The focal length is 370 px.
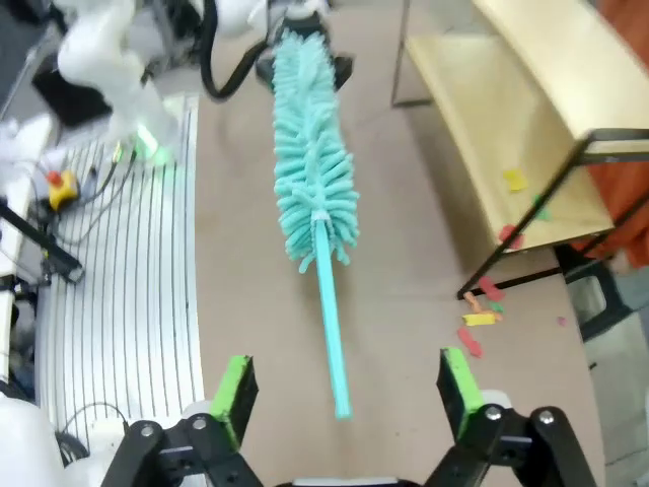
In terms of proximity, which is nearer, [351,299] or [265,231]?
[351,299]

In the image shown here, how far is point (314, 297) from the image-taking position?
1.769ft

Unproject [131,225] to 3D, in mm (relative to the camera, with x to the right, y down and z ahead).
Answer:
(-450, -60, 776)

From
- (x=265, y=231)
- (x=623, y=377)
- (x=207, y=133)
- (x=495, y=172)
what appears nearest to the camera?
(x=495, y=172)

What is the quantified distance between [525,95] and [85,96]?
228.2 centimetres

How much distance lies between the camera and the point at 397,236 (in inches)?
22.46

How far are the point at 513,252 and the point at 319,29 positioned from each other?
0.379 metres

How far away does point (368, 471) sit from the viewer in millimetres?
433

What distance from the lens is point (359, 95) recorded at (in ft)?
2.281

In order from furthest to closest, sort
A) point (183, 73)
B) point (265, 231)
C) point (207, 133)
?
point (183, 73) → point (207, 133) → point (265, 231)

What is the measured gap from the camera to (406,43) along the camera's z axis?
0.524 meters

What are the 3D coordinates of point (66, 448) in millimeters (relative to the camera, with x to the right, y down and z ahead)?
(-537, 413, 547)

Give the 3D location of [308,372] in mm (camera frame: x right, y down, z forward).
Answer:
(-21, 171, 496)

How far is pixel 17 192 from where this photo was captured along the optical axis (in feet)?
2.375

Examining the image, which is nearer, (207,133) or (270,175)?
(270,175)

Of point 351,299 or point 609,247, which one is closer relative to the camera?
point 351,299

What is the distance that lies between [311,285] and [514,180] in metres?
0.323

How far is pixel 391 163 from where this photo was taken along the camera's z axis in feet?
2.051

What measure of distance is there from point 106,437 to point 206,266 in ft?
1.362

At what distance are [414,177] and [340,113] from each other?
20.5 cm

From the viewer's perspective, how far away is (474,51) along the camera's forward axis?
51.7 centimetres

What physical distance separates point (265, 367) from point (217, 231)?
237 millimetres

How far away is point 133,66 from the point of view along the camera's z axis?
2.126 feet
